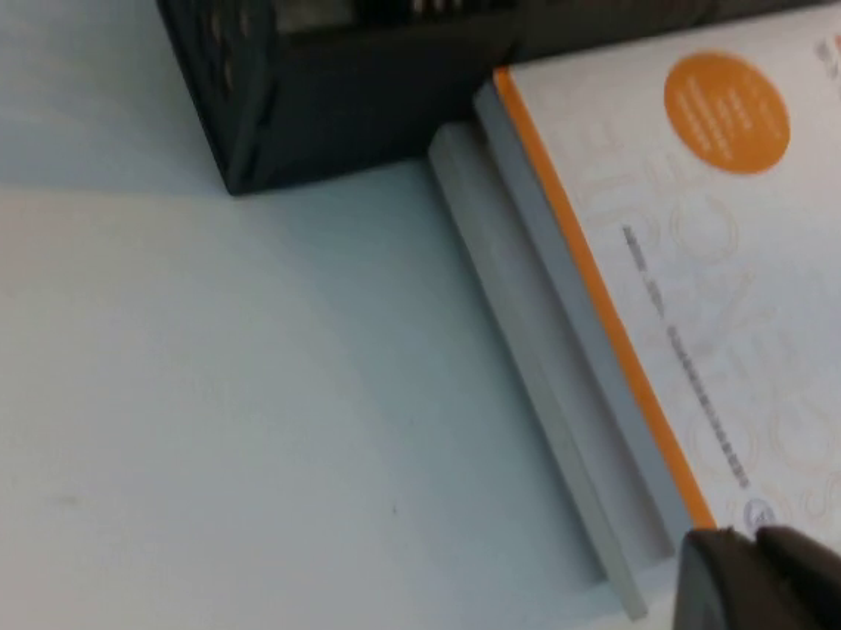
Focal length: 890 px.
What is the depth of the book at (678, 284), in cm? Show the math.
True size: about 17.4 cm
Opposite edges: (676, 36), (681, 535)
Size in the image = sqrt((681 - 676)^2 + (535 - 36)^2) = 499 px
Depth = focal length * true size / size in the image = 890 * 17.4 / 499 = 31.0 cm
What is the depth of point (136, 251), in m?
0.309
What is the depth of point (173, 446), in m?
0.292
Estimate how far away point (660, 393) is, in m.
0.276
